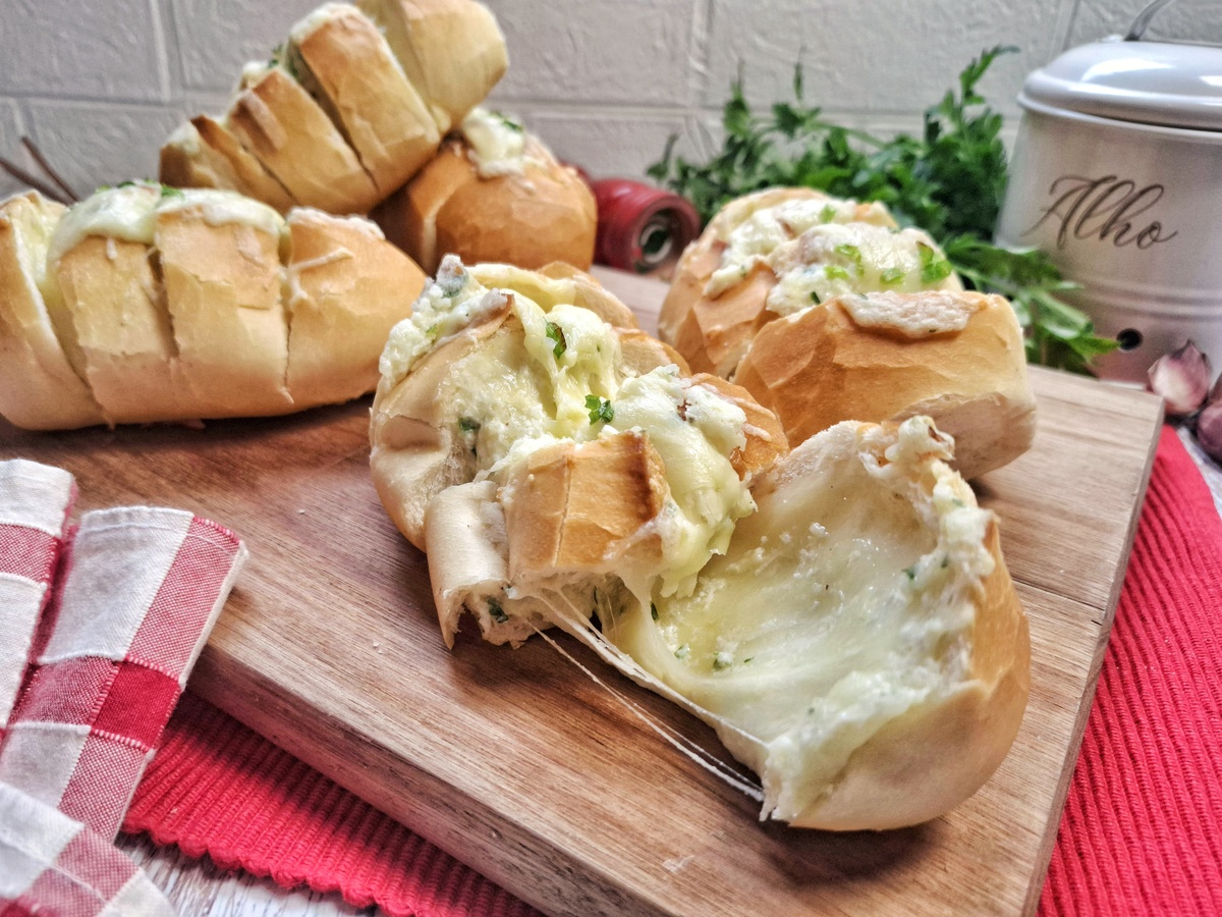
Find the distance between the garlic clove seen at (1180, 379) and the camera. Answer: The depth is 0.39 meters.
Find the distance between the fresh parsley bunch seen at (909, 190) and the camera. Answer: The depth is 0.45 meters.
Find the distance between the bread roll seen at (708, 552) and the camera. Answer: The depth is 0.25 meters.
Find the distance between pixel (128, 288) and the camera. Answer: The depth is 0.32 meters.
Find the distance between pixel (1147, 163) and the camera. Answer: The depth is 0.36 meters.
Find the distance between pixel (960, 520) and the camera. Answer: The depth is 0.22 meters.
